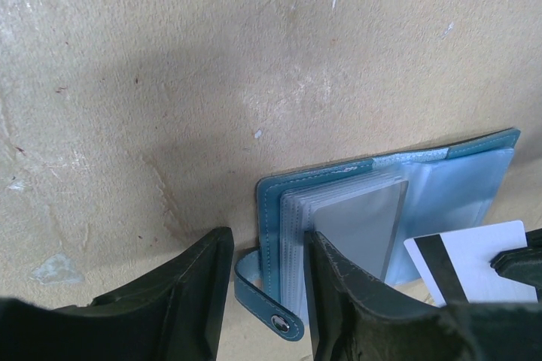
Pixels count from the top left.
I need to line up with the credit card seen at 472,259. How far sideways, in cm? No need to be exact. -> 11 centimetres to the right
